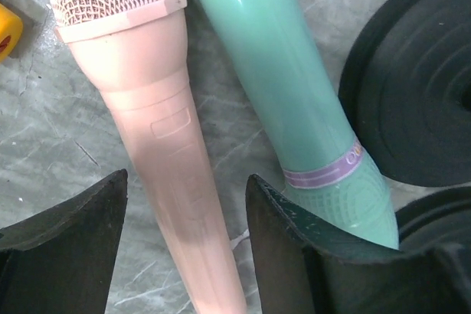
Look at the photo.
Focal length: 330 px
- From the wrist camera, does the teal microphone near (281,85) show up left or right of the gripper?
A: right B: left
- A
- Tell me the sideways offset of the pink microphone near (170,147) relative to the end effector.
- Left 6 millimetres
- what's the forward distance to the teal microphone near (281,85) from the fingertips along the tool axis
A: 17 millimetres B: 38 millimetres
- A
